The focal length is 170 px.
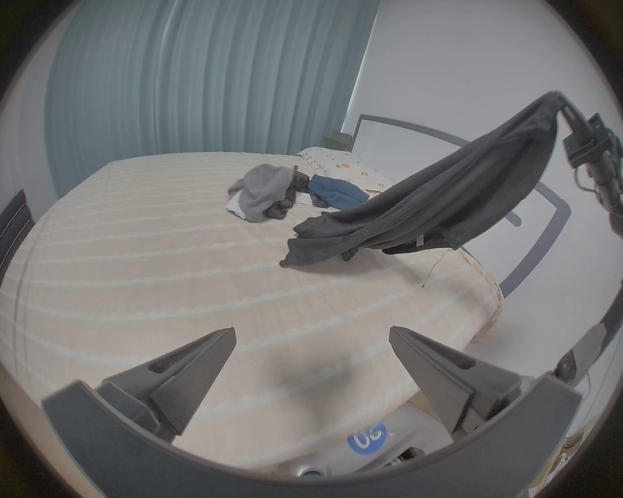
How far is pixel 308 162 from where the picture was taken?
109.3 cm

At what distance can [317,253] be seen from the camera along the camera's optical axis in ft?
1.057

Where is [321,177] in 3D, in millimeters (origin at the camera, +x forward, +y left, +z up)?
(593, -41, 262)

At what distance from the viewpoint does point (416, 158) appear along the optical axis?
770 mm

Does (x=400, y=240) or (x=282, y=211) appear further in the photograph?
(x=282, y=211)

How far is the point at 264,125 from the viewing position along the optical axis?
48.30 inches

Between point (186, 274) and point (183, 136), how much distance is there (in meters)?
1.492

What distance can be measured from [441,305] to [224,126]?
1.745m

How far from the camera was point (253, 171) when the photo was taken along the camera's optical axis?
46.8 centimetres

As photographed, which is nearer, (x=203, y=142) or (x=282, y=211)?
(x=282, y=211)

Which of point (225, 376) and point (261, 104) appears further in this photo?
point (261, 104)

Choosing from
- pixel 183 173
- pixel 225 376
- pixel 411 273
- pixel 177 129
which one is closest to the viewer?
pixel 225 376

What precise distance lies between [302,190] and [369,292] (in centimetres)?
42.2

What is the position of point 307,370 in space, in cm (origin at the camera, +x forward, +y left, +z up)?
(20.9, 0.4, -17.6)

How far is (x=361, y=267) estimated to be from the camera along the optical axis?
0.400m

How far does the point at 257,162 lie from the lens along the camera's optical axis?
2.992 ft

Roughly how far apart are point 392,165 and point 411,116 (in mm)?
336

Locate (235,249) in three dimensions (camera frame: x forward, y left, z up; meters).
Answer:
(0.357, 0.167, -0.002)

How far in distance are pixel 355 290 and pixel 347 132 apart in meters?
1.605

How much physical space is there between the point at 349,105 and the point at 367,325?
6.026 ft

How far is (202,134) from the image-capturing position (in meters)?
1.090

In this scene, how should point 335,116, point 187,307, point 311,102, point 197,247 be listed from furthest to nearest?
1. point 335,116
2. point 311,102
3. point 197,247
4. point 187,307

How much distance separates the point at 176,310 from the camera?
0.223m
